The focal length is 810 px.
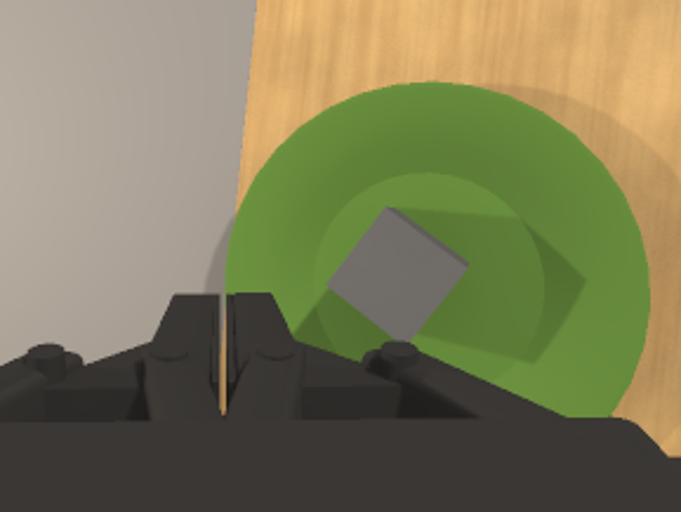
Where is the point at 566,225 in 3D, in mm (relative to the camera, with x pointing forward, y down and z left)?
(376, -15, -99)

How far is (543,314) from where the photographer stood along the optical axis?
38.6cm

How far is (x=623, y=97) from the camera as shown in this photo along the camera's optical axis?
37.9 centimetres

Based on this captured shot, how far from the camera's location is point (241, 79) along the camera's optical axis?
0.407 metres

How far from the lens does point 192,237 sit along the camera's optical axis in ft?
1.363

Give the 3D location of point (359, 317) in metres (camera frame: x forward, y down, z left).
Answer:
(0.399, 0.029, -0.008)

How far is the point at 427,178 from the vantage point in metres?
0.391

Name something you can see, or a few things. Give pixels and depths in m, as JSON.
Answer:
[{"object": "plate", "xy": [486, 204], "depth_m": 0.387}, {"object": "cube", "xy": [397, 274], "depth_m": 0.352}]

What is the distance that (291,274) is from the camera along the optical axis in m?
0.399

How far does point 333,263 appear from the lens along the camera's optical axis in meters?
0.400

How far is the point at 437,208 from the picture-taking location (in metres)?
0.391
